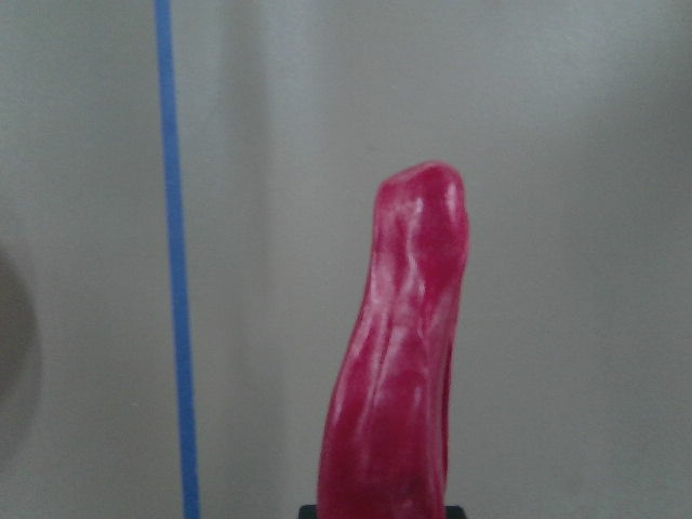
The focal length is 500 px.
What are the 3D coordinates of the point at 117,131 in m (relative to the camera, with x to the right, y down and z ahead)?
(-0.140, -0.080, 0.307)

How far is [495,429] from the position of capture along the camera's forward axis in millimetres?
294

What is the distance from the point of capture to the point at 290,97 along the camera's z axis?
0.995ft

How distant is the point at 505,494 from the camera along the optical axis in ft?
0.961

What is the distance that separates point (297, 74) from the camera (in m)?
0.304

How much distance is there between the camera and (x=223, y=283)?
30.2 cm

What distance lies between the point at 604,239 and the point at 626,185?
0.034 metres

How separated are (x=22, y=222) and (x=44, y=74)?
9.3cm

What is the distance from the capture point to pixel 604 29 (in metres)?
0.298

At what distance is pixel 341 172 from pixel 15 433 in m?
0.253

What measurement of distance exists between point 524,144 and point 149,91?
0.751 ft

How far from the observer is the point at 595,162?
0.296m

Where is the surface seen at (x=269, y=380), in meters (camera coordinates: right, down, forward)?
(-0.046, 0.071, 0.300)

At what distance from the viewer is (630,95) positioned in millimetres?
296

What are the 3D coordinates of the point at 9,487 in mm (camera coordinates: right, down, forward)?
(-205, 137, 303)

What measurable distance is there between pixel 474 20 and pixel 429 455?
0.266 m

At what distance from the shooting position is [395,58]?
0.990ft

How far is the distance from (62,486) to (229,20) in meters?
0.301
